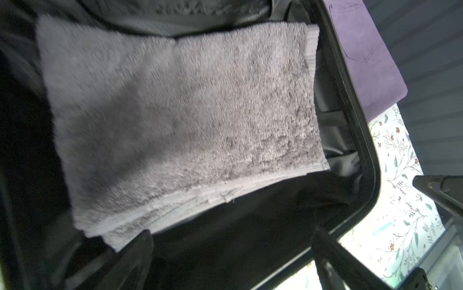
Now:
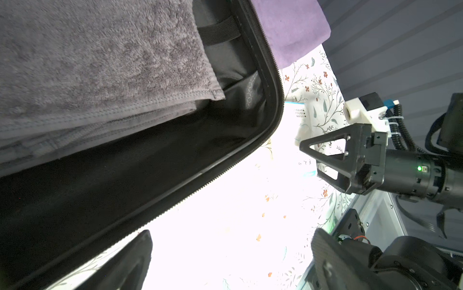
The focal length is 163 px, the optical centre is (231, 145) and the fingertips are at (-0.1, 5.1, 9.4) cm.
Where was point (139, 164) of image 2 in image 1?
[260, 205]
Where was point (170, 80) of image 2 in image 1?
[300, 158]
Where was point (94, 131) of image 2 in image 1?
[250, 186]
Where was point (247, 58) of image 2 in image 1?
[349, 140]
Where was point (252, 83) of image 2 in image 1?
[351, 159]
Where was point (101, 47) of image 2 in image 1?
[265, 138]
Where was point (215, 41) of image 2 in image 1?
[323, 125]
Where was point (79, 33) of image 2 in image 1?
[255, 130]
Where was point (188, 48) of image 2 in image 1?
[313, 138]
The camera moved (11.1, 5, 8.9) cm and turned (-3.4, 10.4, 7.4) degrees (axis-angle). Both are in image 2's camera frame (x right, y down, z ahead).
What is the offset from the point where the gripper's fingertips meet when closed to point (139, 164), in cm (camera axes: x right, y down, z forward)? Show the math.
In image 1: (260, 205)
Lens distortion: small
With the camera's turn undone = (260, 205) rotated by (3.4, -10.4, -7.4) degrees = (236, 191)
Parallax in x = 236 - 139 = 97 px
Pixels from centre = 236 - 231 = 5 px
Depth = (focal length * move right - pixels from centre * move ahead) / parallax = (163 * 11.1 - 5 * 8.9) / 97 = (1809.3 - 44.5) / 97 = 1764.8 / 97 = 18.2 cm
Right of the camera = (x - centre x) * depth / focal length = (139 - 231) * 18.2 / 163 = -10.3 cm
Down from the camera = (y - centre y) * depth / focal length = (164 - 145) * 18.2 / 163 = 2.1 cm
From the fingertips = (right, down, depth) - fingertips = (-10.3, 2.1, 18.2) - (-0.1, 5.1, 9.4) = (-10.2, -3.0, 8.8) cm
Would the fingertips close on that exact spot? no
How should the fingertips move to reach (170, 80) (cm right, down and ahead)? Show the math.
In image 1: (300, 158)
Lens distortion: small
With the camera's turn undone = (300, 158) rotated by (3.4, -10.4, -7.4) degrees = (268, 141)
Parallax in x = 268 - 170 = 98 px
Pixels from centre = 268 - 231 = 37 px
Depth = (focal length * move right - pixels from centre * move ahead) / parallax = (163 * 11.1 - 37 * 8.9) / 98 = (1809.3 - 329.3) / 98 = 1480 / 98 = 15.1 cm
Right of the camera: about -5.7 cm
Down from the camera: about -5.6 cm
From the fingertips = (right, down, depth) - fingertips = (-5.7, -5.6, 15.1) - (-0.1, 5.1, 9.4) = (-5.6, -10.7, 5.7) cm
Would the fingertips close on that exact spot? no
